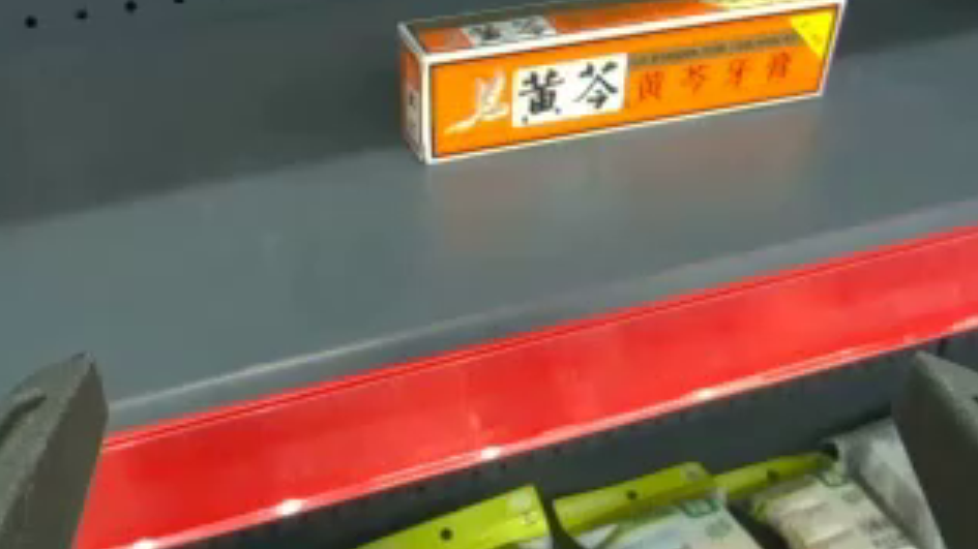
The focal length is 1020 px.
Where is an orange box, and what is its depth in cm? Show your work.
Location: (572, 69)
Opposite edges: (403, 94), (837, 35)
Size in pixels = √((837 - 403)² + (94 - 35)²) = 438 px
Real size ≈ 19.2 cm
Depth = focal length × real size / size in pixels = 1020 × 19.2 / 438 = 44.7 cm
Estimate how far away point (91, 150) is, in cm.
44.0
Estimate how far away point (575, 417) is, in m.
0.35
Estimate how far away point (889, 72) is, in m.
0.47
